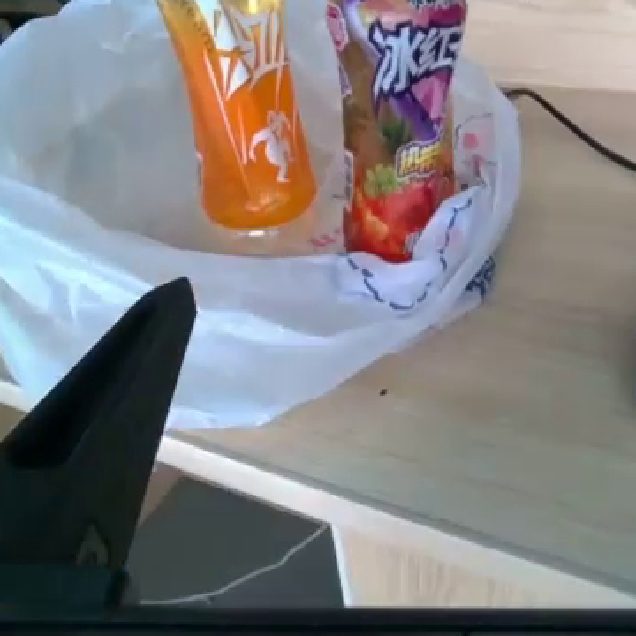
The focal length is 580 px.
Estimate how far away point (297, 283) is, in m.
0.261
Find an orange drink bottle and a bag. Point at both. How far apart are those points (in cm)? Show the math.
Orange drink bottle: at (228, 32), depth ≈ 27.1 cm
Bag: at (55, 142), depth ≈ 29.5 cm
Difference across the image ≈ 10.5 cm
Depth difference = 29.5 − 27.1 = 2.4 cm
Straight-line distance = √(difference across the image² + depth difference²) = √(10.5² + 2.4²) = 10.8 cm
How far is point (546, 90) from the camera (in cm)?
54.3
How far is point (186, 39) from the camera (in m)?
0.278
